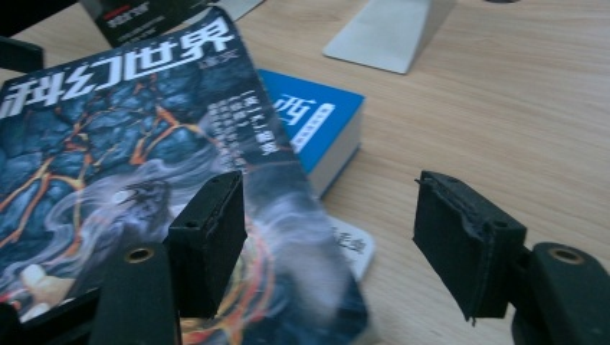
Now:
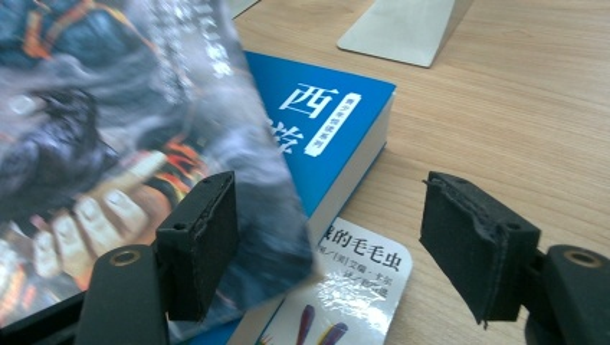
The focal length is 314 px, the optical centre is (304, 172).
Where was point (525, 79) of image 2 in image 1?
[490, 86]
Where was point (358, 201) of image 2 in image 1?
[334, 196]
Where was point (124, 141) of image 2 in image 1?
moved
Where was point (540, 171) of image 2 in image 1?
[493, 169]
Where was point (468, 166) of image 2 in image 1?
[431, 164]
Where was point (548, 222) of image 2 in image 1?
hidden
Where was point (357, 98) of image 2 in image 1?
[331, 108]
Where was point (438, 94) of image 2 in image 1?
[411, 99]
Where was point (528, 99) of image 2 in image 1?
[491, 104]
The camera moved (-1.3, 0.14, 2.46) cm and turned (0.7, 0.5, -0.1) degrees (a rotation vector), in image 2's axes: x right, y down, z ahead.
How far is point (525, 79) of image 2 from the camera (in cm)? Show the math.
Match in image 1: (490, 86)
Lens distortion: small
With the camera's turn undone = (490, 86) rotated by (-0.7, -0.5, 0.1) degrees = (486, 91)
Shift in x = 486 − 525 = -39 px
Pixels from centre = 486 − 304 = 182 px
Depth = (focal length × move right − pixels from centre × move ahead) ÷ shift = (314 × (-1.3) − 182 × 2.46) ÷ (-39) = (-408.2 − 447.72) ÷ (-39) = -855.92 ÷ (-39) = 21.9 cm
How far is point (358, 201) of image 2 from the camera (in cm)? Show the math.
Match in image 1: (334, 196)
Lens distortion: small
With the camera's turn undone = (334, 196) rotated by (-0.7, -0.5, 0.1) degrees = (331, 200)
Shift in x = 331 − 358 = -27 px
Pixels from centre = 331 − 304 = 27 px
Depth = (focal length × move right − pixels from centre × move ahead) ÷ shift = (314 × (-1.3) − 27 × 2.46) ÷ (-27) = (-408.2 − 66.42) ÷ (-27) = -474.62 ÷ (-27) = 17.6 cm
